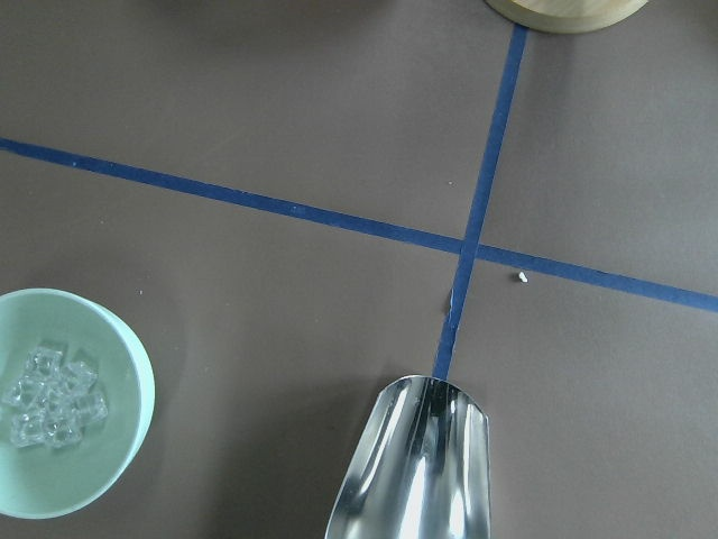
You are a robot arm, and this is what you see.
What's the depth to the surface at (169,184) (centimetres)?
37.0
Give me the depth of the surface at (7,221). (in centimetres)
37.7
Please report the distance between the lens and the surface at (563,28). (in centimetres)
35.4
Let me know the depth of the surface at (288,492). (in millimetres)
351
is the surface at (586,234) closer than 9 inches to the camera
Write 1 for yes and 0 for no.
0
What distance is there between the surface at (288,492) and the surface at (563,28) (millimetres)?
367
